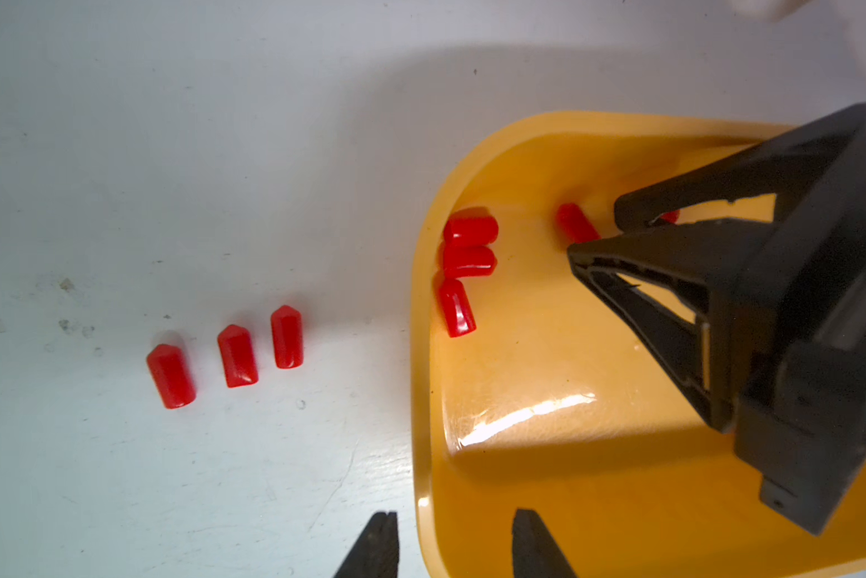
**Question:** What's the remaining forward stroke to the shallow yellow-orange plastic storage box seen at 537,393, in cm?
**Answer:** 8.8 centimeters

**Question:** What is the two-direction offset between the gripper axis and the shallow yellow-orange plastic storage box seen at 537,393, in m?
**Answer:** right: 0.039 meters, down: 0.028 meters

